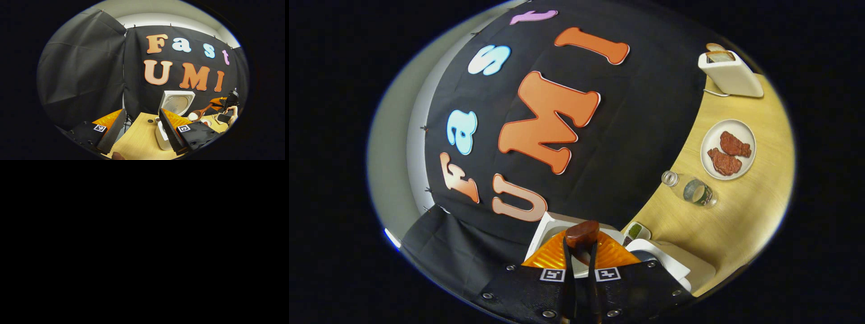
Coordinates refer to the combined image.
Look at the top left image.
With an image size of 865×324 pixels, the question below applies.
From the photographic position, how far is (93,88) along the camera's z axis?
510mm

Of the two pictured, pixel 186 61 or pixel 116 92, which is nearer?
pixel 186 61

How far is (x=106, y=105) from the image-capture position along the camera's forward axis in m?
0.665

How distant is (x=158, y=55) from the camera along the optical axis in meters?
0.779

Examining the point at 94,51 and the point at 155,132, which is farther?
the point at 94,51

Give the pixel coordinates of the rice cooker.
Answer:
(163, 133)

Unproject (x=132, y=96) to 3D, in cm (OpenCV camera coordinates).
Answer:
(-13.8, 26.0, 98.3)

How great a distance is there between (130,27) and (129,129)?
5.035 ft

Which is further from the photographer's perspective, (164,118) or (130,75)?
(130,75)

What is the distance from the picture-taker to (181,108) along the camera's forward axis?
0.419 metres

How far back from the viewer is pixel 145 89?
892 mm

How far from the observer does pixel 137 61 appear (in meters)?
0.903

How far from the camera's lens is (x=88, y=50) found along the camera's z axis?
0.415 m

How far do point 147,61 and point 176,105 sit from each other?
640mm

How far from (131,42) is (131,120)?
1.439 m

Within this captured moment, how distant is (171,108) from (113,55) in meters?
0.812

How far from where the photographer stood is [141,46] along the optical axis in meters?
0.852

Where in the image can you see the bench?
(138, 142)

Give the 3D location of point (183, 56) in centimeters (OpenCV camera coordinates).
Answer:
(47.0, -31.7, 67.4)

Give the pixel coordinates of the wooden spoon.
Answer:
[199, 112]
